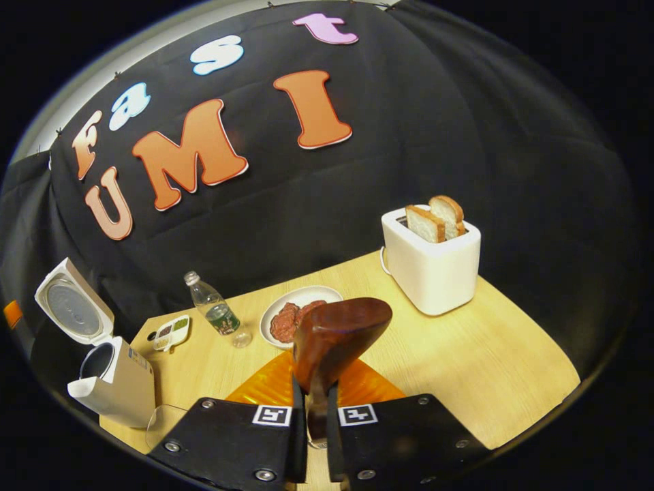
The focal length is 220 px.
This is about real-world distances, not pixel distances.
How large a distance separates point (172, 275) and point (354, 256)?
2.170 feet

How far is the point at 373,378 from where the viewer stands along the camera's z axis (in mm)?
94

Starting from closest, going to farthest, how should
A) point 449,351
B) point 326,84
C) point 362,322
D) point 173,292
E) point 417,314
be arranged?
point 362,322 < point 449,351 < point 417,314 < point 326,84 < point 173,292

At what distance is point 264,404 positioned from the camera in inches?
2.71

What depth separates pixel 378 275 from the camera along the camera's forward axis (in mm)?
545

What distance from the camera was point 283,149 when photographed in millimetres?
557

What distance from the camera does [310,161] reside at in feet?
1.900

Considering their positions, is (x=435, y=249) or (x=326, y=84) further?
(x=326, y=84)

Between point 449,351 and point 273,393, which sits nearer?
point 273,393

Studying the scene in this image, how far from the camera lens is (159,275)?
2.113 ft

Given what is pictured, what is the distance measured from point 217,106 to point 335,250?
644mm

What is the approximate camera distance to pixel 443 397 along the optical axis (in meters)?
0.205

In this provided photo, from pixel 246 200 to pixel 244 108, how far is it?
0.328 meters

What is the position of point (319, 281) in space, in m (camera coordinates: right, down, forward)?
(-0.019, 0.113, 0.603)

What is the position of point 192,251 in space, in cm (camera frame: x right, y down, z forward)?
(-45.0, 2.3, 63.7)

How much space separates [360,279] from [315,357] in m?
0.486

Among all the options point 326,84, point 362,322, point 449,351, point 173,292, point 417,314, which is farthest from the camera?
point 173,292

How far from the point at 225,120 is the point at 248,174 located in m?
0.214

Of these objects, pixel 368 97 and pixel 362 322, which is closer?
pixel 362 322

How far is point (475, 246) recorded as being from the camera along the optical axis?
290 mm

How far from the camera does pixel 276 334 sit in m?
0.423

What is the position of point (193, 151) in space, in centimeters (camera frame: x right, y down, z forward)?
(-39.4, -32.8, 51.5)

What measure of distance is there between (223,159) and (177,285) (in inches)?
21.32
